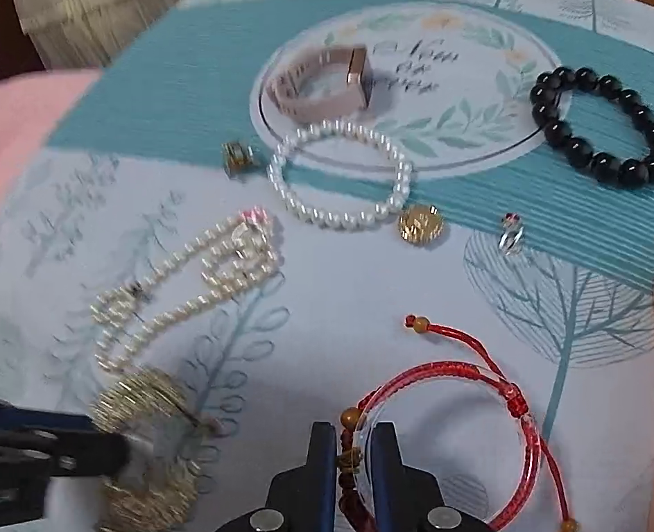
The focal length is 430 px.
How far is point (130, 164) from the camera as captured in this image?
0.827 ft

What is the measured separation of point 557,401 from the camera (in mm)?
124

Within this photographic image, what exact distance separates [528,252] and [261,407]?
0.392 ft

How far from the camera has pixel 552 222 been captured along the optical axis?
16.0cm

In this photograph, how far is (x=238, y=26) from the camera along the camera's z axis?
32.7 centimetres

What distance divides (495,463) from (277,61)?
0.897ft

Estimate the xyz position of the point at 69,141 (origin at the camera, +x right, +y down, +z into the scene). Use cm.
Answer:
(-21.8, -11.5, 30.4)

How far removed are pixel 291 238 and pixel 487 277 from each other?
84 mm

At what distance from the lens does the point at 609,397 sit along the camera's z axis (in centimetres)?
11.9

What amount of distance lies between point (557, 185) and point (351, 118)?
11.1cm

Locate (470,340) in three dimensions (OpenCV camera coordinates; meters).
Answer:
(0.051, 0.026, 0.142)

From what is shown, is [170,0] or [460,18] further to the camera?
[170,0]

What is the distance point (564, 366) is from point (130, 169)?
0.854 ft

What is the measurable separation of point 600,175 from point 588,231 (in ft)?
0.115

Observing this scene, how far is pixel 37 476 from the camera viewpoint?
0.101m

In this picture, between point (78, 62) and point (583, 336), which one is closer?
point (583, 336)

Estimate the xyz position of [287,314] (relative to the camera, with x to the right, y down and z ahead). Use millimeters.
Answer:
(-15, 19, 165)

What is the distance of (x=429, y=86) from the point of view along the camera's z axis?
0.222m

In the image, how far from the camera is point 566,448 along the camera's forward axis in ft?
0.376

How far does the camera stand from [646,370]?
0.119 meters

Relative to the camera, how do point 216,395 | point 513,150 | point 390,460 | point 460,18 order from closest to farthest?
1. point 390,460
2. point 216,395
3. point 513,150
4. point 460,18

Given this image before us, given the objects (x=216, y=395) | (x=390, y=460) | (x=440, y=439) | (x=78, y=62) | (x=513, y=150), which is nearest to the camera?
(x=390, y=460)

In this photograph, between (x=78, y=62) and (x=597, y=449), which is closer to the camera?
(x=597, y=449)
